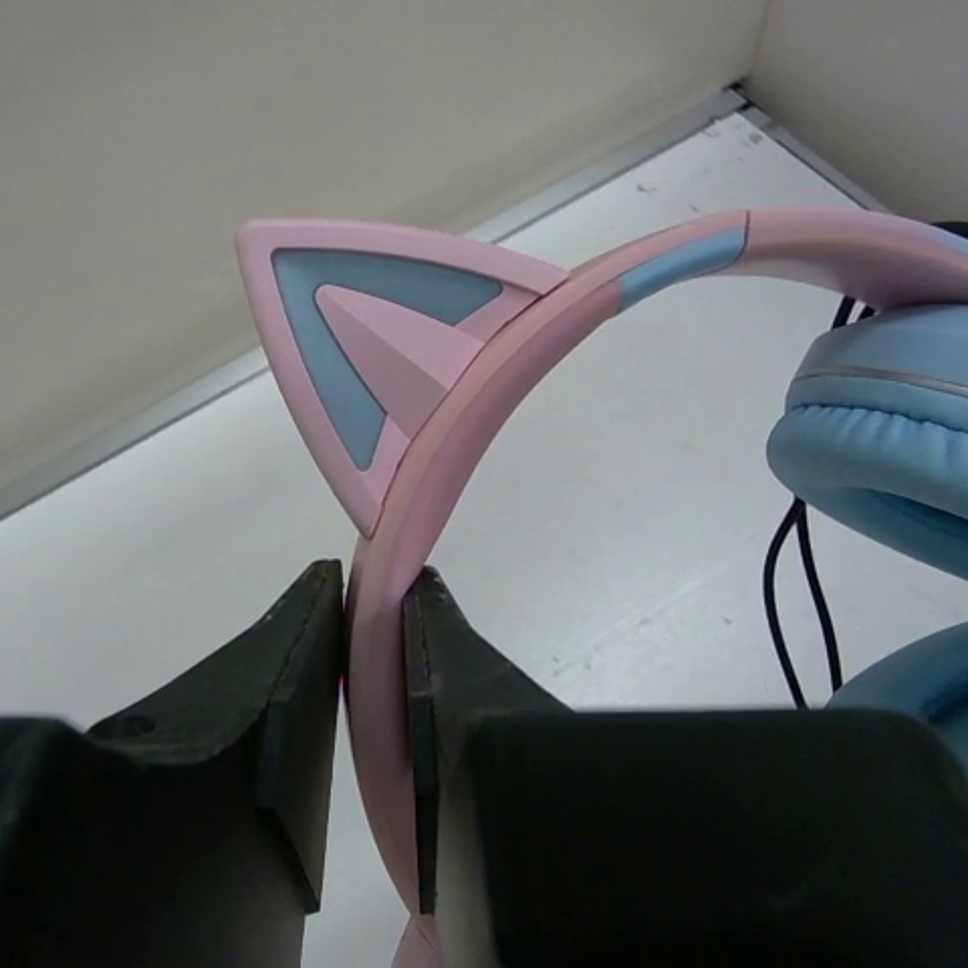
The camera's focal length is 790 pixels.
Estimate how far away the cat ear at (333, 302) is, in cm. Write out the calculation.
Actual size ≈ 4.0 cm
Endpoints: (240, 231), (448, 390)
Apparent size = √((448 − 240)² + (390 − 231)²) = 262 px
Depth = focal length × actual size / apparent size = 790 × 4.0 / 262 = 12.1 cm
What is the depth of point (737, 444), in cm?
50.7
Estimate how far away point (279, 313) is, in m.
0.121
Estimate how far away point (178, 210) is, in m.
0.485
